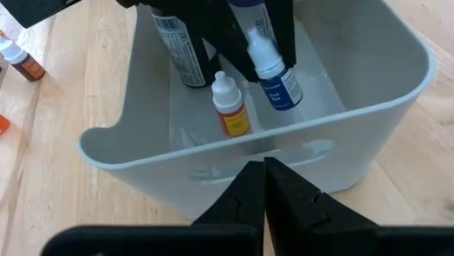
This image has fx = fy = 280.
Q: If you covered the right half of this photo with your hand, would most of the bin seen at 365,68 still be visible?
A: no
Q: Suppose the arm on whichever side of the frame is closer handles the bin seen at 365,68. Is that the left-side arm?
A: no
